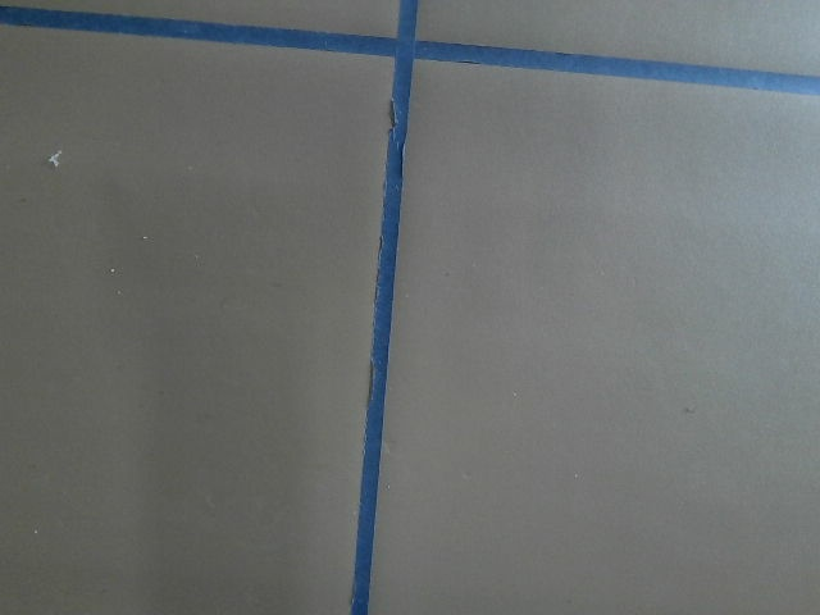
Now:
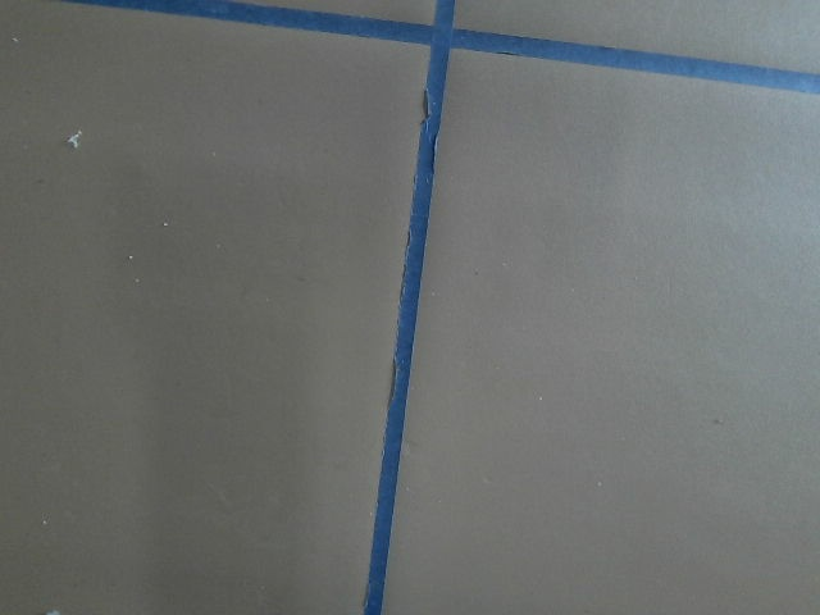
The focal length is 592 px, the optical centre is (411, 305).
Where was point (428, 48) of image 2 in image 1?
[392, 59]
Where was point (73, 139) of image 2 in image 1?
[53, 158]
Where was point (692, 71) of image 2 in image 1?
[647, 73]
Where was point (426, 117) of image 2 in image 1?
[392, 125]
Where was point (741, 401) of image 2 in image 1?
[709, 390]
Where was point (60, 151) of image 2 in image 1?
[41, 171]
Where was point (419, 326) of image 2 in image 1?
[394, 327]
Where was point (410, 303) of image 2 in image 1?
[385, 305]
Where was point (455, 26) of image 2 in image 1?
[417, 38]
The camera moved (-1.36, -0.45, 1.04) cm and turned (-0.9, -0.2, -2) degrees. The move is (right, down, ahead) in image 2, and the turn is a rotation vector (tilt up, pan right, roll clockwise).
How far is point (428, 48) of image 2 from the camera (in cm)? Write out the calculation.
Match in image 1: (392, 59)
Lens distortion: small
Without the rotation = (392, 59) rotated by (0.9, 0.2, 2) degrees = (403, 48)
Disparity in x = 403 - 428 = -25 px
Pixels from centre = 403 - 411 = -8 px
Depth = (focal length * move right - pixels from centre * move ahead) / disparity = (592 * (-1.36) - (-8) * 1.04) / (-25) = (-805.12 - (-8.32)) / (-25) = -796.8 / (-25) = 31.9 cm
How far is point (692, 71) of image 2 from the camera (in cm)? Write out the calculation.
Match in image 1: (647, 73)
Lens distortion: small
Without the rotation = (647, 73) rotated by (0.9, 0.2, 2) degrees = (659, 70)
Disparity in x = 659 - 692 = -33 px
Pixels from centre = 659 - 411 = 248 px
Depth = (focal length * move right - pixels from centre * move ahead) / disparity = (592 * (-1.36) - 248 * 1.04) / (-33) = (-805.12 - 257.92) / (-33) = -1063.04 / (-33) = 32.2 cm
